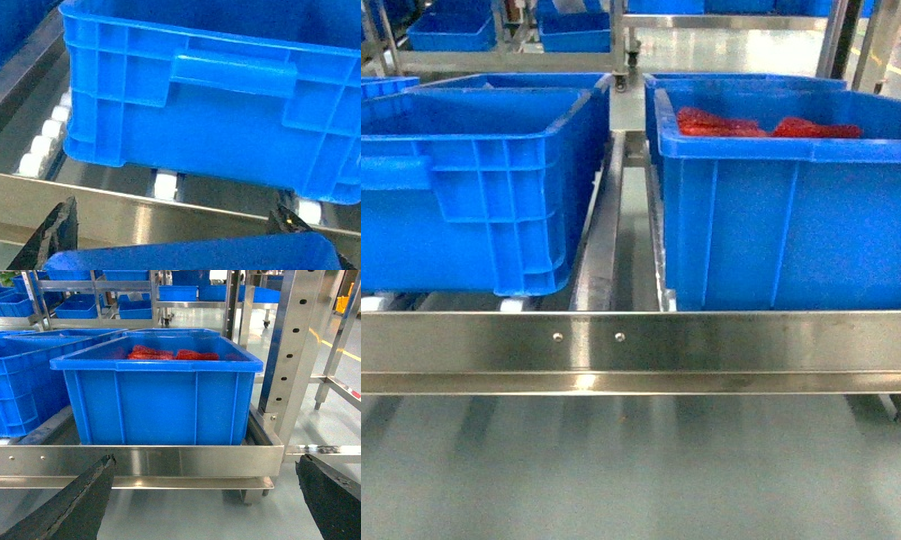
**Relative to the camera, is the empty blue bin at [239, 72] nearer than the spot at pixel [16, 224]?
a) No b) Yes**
b

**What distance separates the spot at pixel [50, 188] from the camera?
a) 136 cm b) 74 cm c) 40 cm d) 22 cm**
c

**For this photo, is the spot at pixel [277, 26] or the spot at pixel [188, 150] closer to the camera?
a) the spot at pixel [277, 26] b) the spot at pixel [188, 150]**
b

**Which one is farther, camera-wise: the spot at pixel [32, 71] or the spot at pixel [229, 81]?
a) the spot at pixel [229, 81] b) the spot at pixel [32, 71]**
b

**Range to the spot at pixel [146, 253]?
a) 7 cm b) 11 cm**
a

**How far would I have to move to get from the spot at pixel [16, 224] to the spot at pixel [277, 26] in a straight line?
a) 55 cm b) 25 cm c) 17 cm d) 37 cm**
a

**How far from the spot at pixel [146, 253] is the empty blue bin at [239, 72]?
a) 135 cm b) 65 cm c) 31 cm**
c

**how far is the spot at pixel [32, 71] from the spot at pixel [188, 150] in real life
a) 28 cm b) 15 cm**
a

